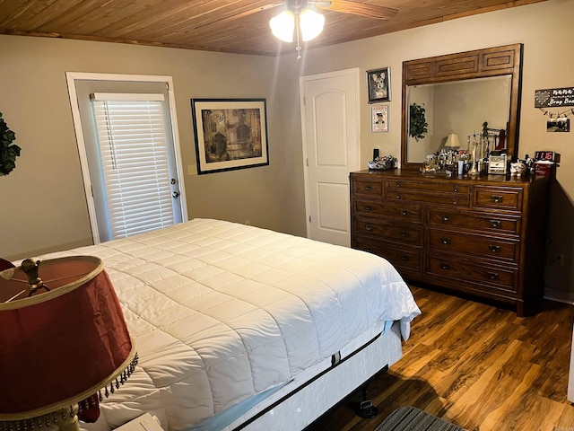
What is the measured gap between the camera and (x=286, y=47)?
4703 millimetres

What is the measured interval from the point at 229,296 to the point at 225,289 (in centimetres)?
10

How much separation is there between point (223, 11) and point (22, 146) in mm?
2031

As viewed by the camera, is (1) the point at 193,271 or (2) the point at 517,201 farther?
(2) the point at 517,201

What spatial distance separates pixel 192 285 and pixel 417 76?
122 inches

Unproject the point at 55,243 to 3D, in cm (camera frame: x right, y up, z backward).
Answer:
(-208, -25, -365)

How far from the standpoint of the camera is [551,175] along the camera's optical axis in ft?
10.8

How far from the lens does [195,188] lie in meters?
4.57

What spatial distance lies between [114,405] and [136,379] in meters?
0.11

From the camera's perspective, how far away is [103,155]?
12.6 feet

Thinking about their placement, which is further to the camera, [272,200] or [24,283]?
[272,200]

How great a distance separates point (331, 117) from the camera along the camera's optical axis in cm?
486

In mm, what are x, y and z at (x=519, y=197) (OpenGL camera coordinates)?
(1738, 131, -3033)

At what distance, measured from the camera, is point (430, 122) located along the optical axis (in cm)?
399

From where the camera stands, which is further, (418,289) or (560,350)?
(418,289)

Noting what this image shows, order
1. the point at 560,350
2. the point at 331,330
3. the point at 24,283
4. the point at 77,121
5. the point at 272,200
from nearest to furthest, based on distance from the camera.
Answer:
the point at 24,283, the point at 331,330, the point at 560,350, the point at 77,121, the point at 272,200

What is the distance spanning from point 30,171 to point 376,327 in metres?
3.11

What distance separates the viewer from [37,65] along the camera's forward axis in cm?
343

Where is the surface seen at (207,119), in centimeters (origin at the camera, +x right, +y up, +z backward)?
(-90, 109, -462)

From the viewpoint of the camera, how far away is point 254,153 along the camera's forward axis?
5105 millimetres

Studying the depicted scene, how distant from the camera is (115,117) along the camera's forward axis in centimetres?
384

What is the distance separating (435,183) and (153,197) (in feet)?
9.04

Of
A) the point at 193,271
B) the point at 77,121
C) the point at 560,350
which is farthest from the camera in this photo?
the point at 77,121
